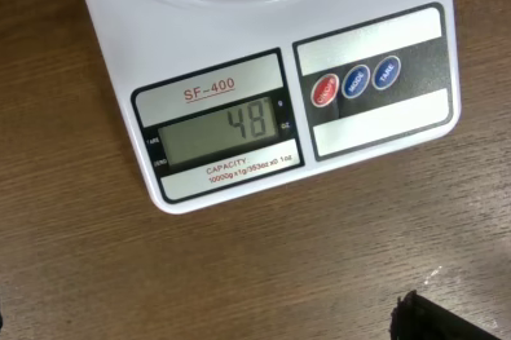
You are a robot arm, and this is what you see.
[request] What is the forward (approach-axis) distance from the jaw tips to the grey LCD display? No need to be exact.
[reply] 11 centimetres.
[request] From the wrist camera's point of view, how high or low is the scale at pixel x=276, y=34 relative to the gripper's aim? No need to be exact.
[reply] Up by 4 centimetres.
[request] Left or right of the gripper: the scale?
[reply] Right.
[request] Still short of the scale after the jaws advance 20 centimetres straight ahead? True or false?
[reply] False.
